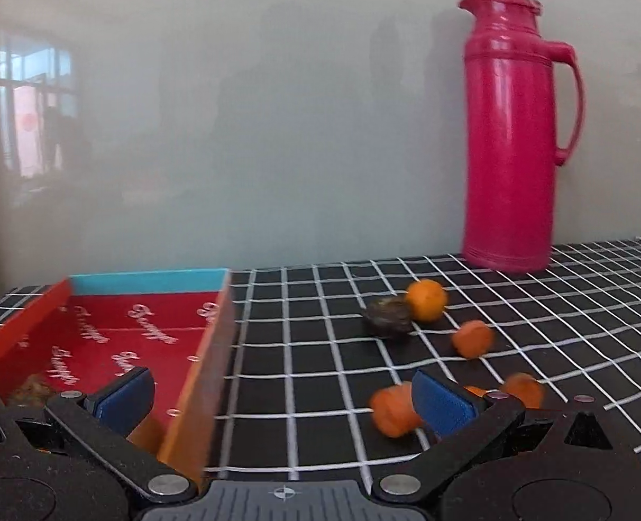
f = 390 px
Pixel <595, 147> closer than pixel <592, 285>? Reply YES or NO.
NO
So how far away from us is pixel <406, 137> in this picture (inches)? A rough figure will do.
20
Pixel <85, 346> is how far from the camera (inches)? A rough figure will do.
12
